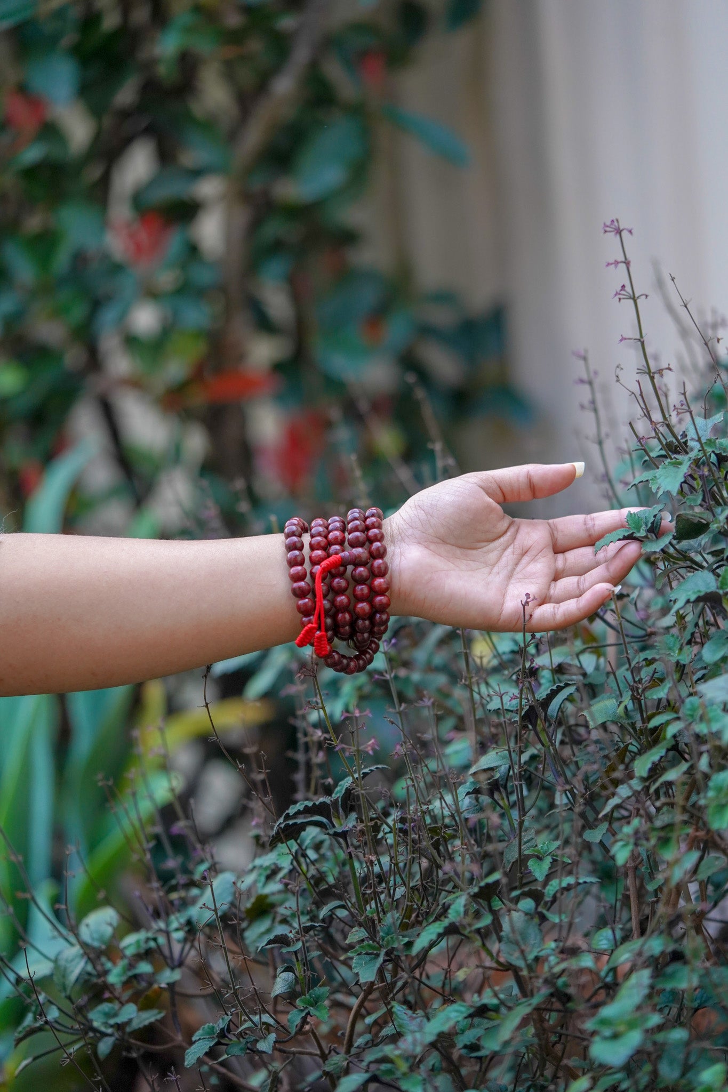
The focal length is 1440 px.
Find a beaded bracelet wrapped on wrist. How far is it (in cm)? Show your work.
Pixel: (336, 580)
Edges: (334, 516), (347, 674)
Size in the image = √((347 - 334)² + (674 - 516)²) = 159 px
Actual size ≈ 9.3 cm
Depth = focal length · actual size / size in the image = 1440 · 9.3 / 159 = 84.2 cm
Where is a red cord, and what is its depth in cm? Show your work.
Pixel: (319, 612)
Edges: (317, 655), (332, 554)
Size in the image = √((332 - 317)² + (655 - 554)²) = 102 px
Actual size ≈ 5.9 cm
Depth = focal length · actual size / size in the image = 1440 · 5.9 / 102 = 83.3 cm
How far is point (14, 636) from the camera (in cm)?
83.1
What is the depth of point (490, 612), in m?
0.831
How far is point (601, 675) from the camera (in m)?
0.790
